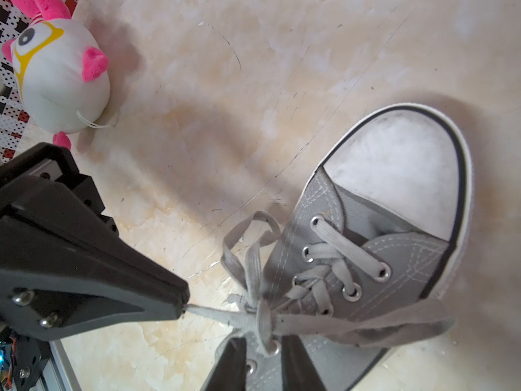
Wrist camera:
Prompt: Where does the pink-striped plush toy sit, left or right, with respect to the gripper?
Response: Left

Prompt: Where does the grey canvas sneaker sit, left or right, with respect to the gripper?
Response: Right

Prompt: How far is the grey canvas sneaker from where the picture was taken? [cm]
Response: 12.4 centimetres

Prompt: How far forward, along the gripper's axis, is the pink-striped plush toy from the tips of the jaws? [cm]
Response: 24.5 centimetres

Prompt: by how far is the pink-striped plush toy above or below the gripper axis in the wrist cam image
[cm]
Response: Up: 11.3 centimetres

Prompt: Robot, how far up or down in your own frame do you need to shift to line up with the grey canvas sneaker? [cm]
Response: Up: 0.4 centimetres

